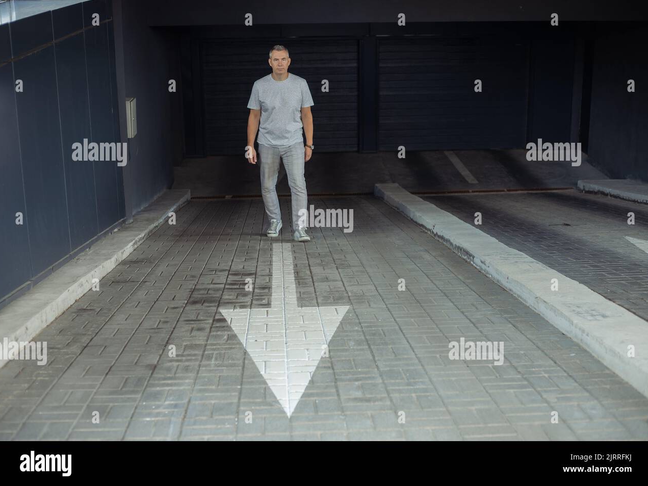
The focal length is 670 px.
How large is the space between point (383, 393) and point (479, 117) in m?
17.2

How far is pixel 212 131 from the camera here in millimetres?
19242

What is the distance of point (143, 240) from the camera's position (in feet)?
30.2

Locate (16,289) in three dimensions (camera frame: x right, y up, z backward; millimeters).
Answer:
(-2563, -390, -5573)

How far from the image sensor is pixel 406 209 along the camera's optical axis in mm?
11395

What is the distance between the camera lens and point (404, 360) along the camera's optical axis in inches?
177

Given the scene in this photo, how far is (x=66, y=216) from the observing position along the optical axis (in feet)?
23.5

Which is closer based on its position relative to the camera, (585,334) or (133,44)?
(585,334)

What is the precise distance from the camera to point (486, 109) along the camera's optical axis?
19.9 meters

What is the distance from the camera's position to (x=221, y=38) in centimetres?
1860

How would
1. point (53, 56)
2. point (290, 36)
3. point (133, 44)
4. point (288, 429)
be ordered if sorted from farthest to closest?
point (290, 36) → point (133, 44) → point (53, 56) → point (288, 429)

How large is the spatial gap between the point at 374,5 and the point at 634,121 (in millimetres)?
6858

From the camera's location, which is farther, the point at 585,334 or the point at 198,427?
the point at 585,334

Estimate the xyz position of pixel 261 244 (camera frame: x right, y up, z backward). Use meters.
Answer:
(-0.82, -0.01, -8.85)

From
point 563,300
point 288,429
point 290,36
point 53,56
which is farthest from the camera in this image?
point 290,36

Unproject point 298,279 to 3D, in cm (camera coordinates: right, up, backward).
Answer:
(-26, -37, -688)

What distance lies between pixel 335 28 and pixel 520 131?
21.6ft

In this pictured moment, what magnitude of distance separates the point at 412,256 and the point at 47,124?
4214 mm

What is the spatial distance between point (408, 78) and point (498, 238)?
11.5 m

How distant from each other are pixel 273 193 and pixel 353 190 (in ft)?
23.2

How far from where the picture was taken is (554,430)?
3456 mm

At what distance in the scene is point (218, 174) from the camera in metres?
17.3

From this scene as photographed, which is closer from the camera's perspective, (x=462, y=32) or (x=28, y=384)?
(x=28, y=384)
